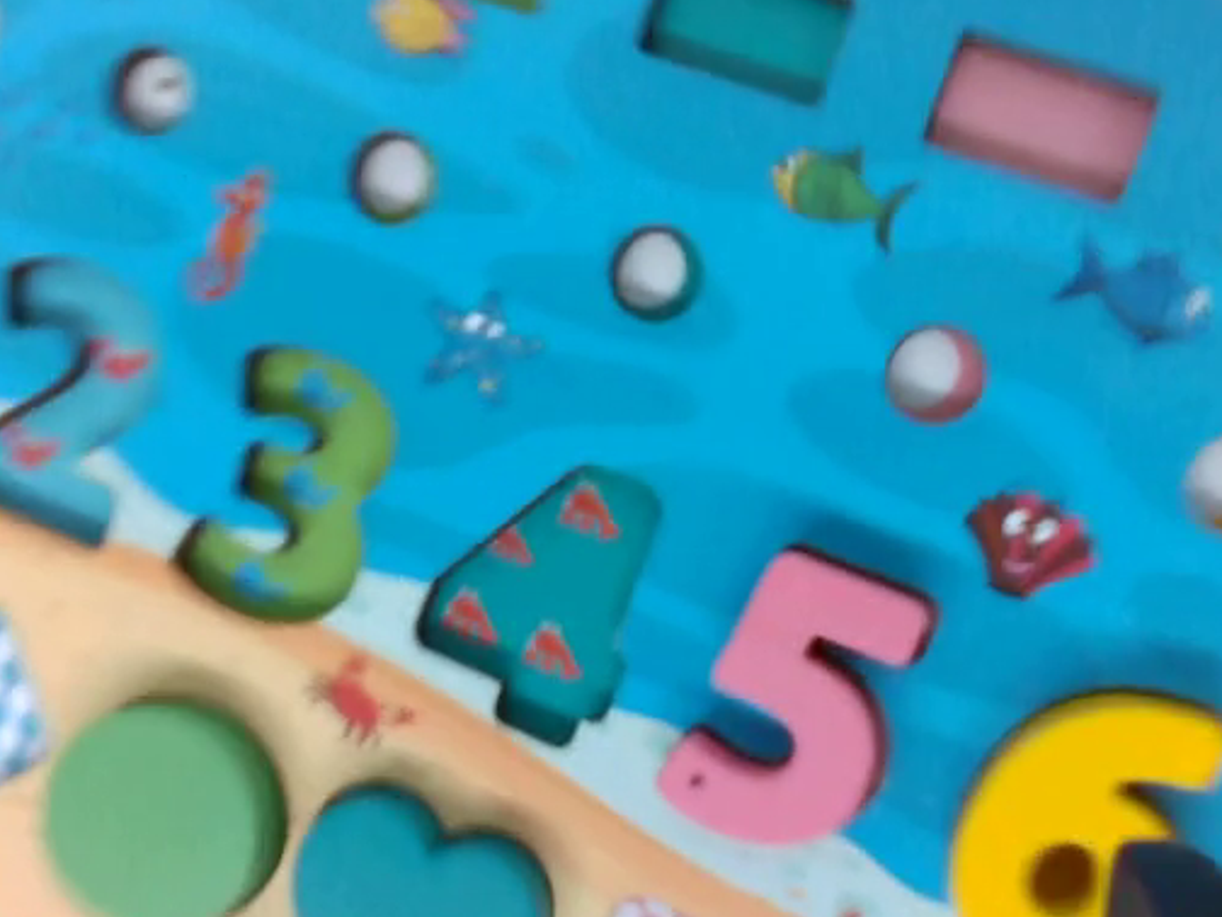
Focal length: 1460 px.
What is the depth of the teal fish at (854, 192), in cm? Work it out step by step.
Real span ~ 1.5 cm
Endpoints: (783, 162), (897, 211)
Apparent span = sqrt((897 - 783)**2 + (211 - 162)**2) = 124 px
Depth = focal length * real span / apparent span = 1460 * 1.5 / 124 = 17.7 cm
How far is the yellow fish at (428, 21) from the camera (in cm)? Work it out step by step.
Real span ~ 1.3 cm
Endpoints: (372, 21), (466, 21)
Apparent span = 466 - 372 = 94 px
Depth = focal length * real span / apparent span = 1460 * 1.3 / 94 = 20.2 cm
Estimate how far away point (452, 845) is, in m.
0.199
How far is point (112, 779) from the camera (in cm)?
20.7
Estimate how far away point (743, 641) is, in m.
0.185
